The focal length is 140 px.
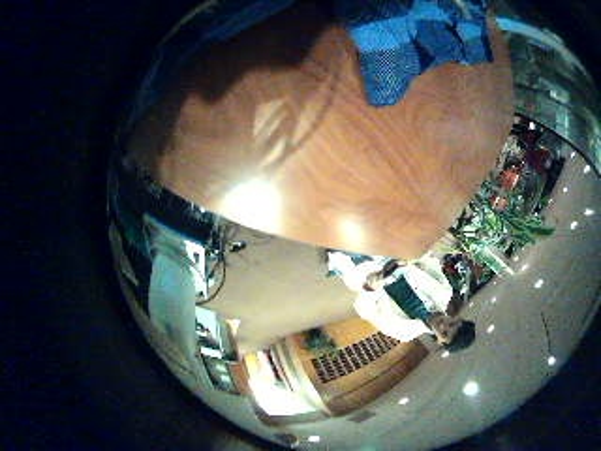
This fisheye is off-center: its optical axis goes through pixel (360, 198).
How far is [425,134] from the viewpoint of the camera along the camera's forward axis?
13.5cm

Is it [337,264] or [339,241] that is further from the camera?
[337,264]

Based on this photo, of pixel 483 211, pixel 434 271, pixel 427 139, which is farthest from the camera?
pixel 434 271

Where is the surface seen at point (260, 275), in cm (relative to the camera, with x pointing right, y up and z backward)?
(-99.5, -75.8, -109.4)

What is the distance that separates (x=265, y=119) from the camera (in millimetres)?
69

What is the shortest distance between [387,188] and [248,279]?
66.04 inches

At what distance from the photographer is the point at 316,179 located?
108 mm

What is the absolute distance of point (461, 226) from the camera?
31.62 inches

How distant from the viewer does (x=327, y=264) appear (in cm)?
147.2

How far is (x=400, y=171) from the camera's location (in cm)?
14.8

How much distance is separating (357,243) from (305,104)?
6.35 inches

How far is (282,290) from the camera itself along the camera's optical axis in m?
1.38

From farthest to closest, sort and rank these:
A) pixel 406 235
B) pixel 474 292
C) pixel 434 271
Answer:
pixel 474 292 → pixel 434 271 → pixel 406 235

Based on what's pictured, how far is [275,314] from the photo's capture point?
1.66 metres

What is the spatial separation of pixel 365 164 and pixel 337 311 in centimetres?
368.7

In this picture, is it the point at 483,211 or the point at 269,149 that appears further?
the point at 483,211

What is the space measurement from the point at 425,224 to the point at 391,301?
626 millimetres

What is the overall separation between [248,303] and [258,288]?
1.667 ft

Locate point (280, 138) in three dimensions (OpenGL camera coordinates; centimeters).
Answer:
(-5.2, 3.9, -8.0)

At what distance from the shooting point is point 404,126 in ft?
0.39

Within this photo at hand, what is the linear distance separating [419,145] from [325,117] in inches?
4.04

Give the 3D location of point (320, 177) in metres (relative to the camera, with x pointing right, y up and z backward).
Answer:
(-0.032, 0.017, -0.109)

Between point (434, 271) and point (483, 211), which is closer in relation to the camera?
point (483, 211)
